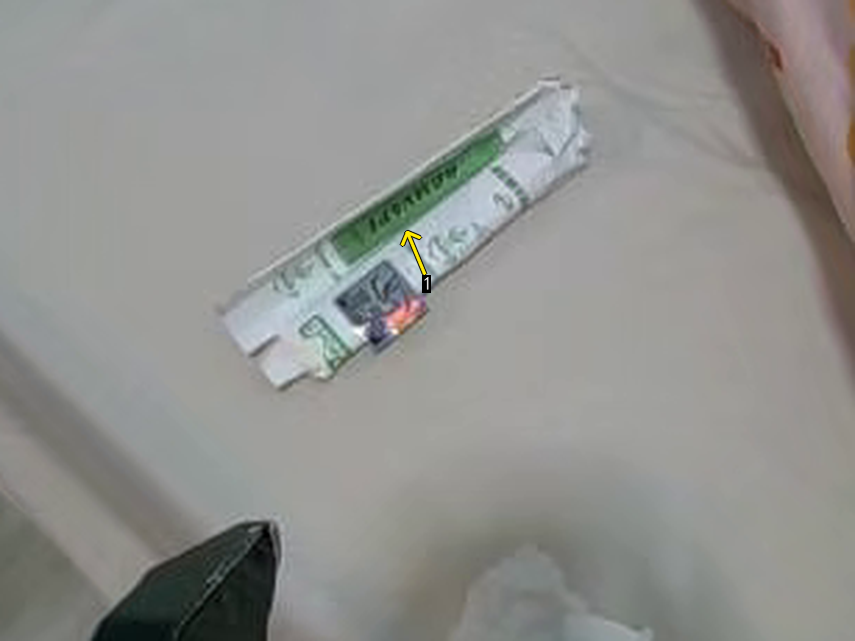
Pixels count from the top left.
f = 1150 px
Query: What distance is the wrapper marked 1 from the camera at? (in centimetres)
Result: 39.9 cm.
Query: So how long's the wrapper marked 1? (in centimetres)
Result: 14.5 cm.
